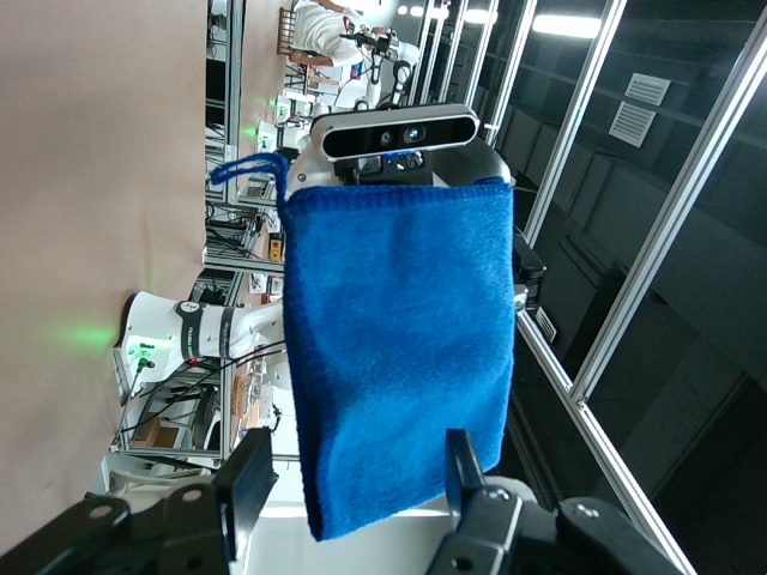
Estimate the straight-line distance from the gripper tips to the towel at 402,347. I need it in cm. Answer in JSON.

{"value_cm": 4.5}

